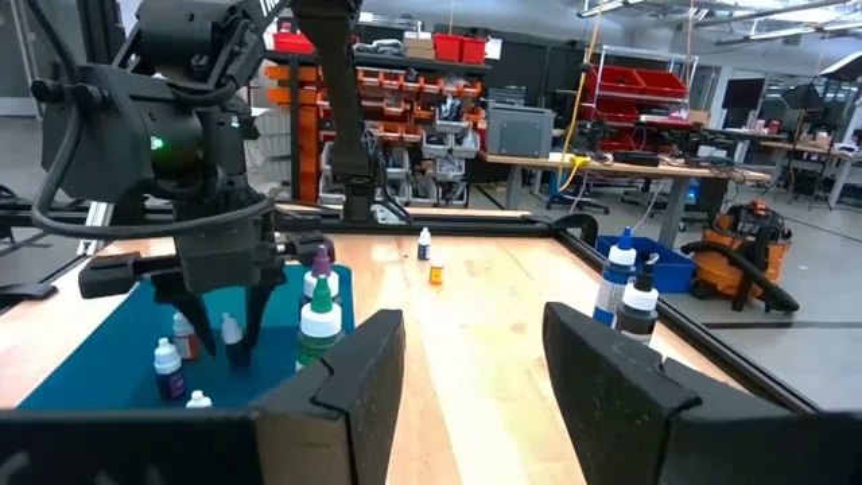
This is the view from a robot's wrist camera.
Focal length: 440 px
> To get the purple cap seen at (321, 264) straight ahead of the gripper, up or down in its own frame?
down
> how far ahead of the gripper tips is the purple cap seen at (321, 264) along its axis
0.215 metres
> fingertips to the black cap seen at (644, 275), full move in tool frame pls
right 0.177 metres, down 0.105 metres and forward 0.254 metres
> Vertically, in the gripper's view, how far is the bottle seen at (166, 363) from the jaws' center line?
down 0.143 metres
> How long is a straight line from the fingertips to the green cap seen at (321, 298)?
0.206 metres
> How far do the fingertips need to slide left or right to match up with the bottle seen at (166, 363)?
left 0.212 metres
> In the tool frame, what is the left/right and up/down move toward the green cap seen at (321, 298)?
left 0.086 metres and down 0.082 metres
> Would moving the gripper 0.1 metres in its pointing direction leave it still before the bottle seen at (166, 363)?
yes
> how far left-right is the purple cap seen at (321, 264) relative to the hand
left 0.097 metres
